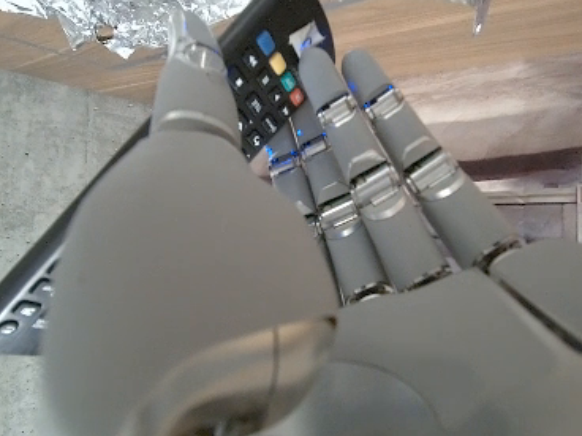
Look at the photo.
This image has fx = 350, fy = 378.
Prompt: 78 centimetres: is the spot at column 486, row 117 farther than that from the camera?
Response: no

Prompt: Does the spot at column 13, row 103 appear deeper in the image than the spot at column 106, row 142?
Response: no

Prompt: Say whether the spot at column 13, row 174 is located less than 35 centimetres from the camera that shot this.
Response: no

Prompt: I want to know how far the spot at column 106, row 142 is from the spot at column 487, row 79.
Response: 86.9 centimetres

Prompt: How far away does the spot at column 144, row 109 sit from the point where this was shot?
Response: 99.0 centimetres

